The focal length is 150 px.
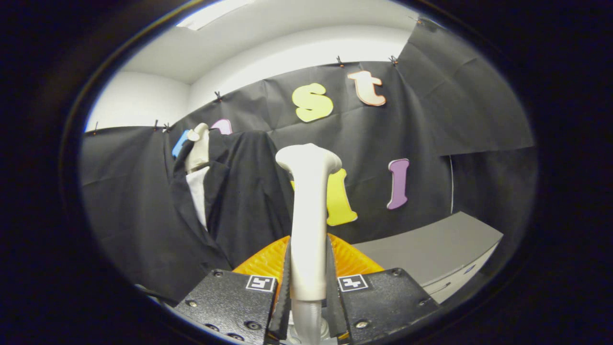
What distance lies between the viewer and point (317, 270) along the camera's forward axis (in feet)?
0.316

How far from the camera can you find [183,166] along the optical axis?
13.42 inches

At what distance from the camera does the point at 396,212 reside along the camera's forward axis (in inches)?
27.44

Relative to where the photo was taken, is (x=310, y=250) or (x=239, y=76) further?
(x=239, y=76)

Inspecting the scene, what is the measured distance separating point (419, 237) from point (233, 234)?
574 millimetres

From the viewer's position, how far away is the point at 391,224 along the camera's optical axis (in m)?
0.705

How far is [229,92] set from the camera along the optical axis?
2.596ft

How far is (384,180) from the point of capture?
0.696 metres

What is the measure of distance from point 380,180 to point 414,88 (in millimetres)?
655

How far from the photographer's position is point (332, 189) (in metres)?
0.732

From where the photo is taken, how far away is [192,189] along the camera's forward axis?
333mm

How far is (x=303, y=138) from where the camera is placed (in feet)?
2.421

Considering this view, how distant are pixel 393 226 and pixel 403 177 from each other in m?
0.309

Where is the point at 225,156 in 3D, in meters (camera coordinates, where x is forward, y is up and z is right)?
(0.319, 0.046, -0.200)

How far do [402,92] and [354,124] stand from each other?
0.402 metres

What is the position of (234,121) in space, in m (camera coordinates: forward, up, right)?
(0.784, 0.357, -0.450)

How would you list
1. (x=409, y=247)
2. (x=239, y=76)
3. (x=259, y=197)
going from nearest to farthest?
(x=259, y=197)
(x=409, y=247)
(x=239, y=76)

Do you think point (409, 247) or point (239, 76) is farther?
point (239, 76)

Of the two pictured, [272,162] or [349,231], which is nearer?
[272,162]

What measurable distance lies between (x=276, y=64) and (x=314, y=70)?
0.945 feet

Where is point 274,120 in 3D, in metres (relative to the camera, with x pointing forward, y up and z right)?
(0.755, 0.320, -0.191)

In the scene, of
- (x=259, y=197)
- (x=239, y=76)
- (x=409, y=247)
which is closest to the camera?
(x=259, y=197)

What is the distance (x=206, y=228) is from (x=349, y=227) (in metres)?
0.653
